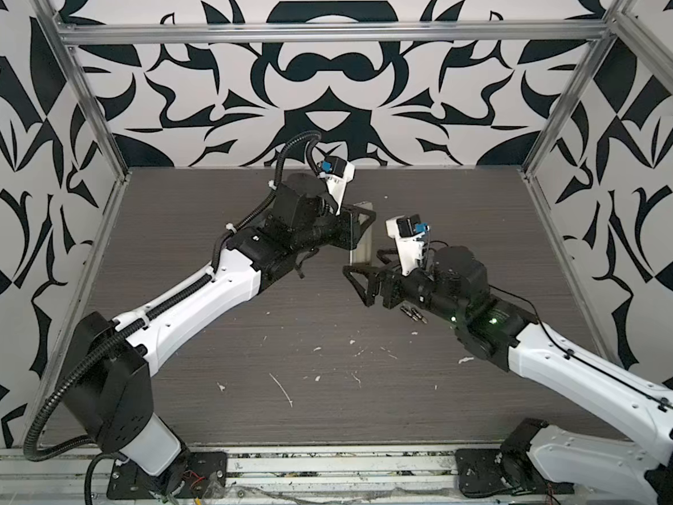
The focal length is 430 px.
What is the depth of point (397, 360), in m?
0.892
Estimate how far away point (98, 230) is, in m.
1.159
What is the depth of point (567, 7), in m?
0.924
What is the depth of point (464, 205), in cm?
122.8
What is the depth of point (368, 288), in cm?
67.8
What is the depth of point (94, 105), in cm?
108.4
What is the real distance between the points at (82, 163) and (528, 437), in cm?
110.4
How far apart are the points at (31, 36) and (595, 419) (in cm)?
114.4
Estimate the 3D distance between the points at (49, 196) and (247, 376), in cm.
58.2
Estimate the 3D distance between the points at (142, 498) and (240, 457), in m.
0.171
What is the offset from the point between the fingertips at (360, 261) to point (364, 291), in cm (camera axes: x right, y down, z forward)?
-0.2, 4.3, -6.2
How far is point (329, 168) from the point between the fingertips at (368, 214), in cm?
13.9
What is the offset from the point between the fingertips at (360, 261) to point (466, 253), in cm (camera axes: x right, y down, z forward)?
12.6, -2.9, -17.1
